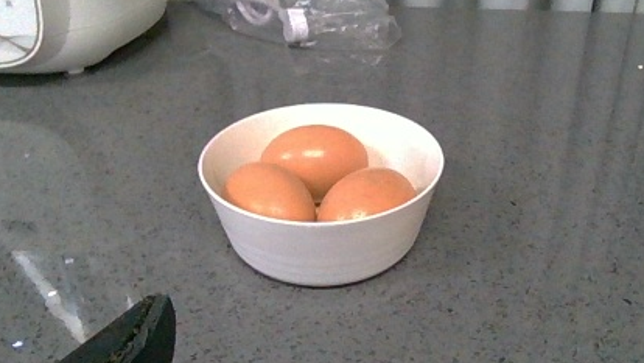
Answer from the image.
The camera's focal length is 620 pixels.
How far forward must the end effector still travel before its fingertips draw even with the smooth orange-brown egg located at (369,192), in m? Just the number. 0.17
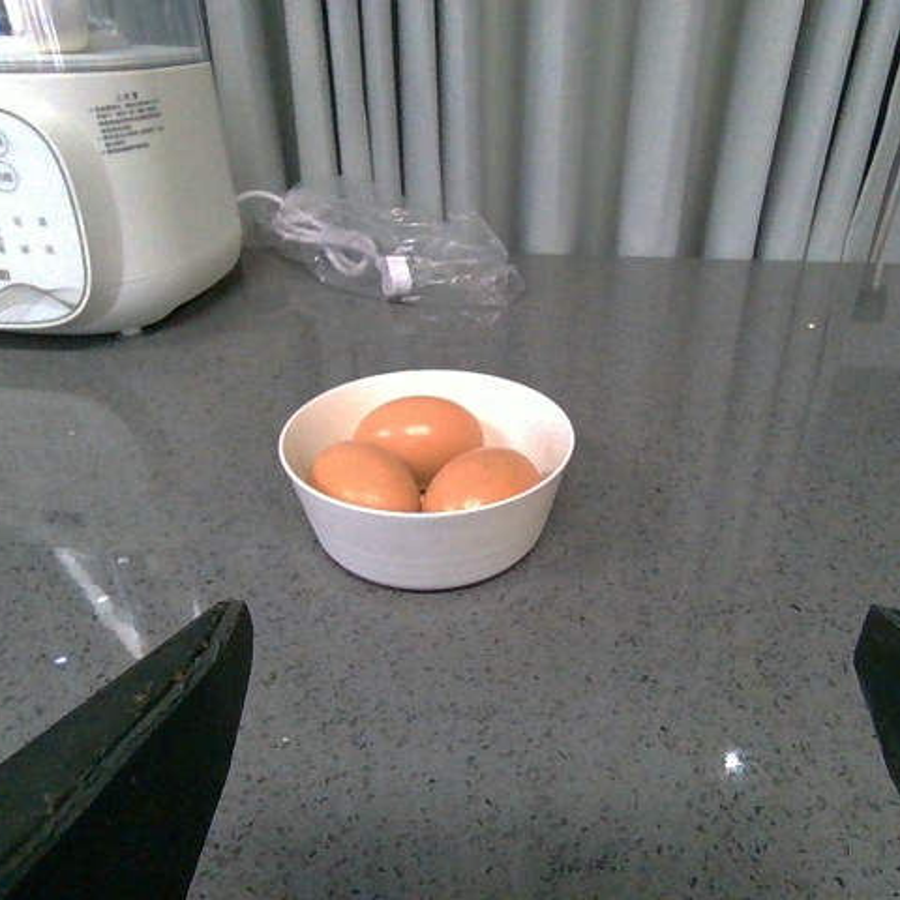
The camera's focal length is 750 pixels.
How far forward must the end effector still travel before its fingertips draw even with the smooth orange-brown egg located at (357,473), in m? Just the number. 0.17
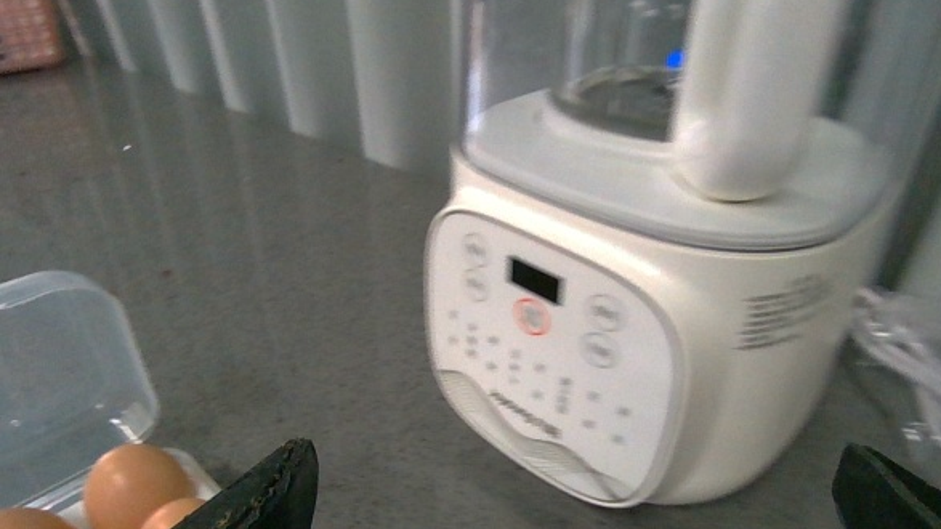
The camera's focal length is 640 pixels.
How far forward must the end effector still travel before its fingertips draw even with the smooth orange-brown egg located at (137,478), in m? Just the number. 0.16
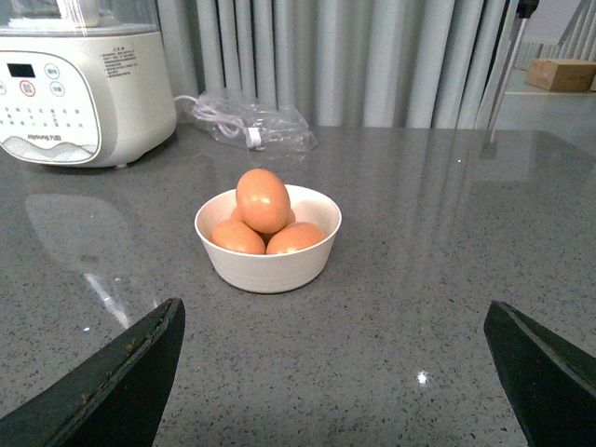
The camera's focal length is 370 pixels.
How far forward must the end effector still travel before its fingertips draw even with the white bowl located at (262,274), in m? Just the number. 0.14
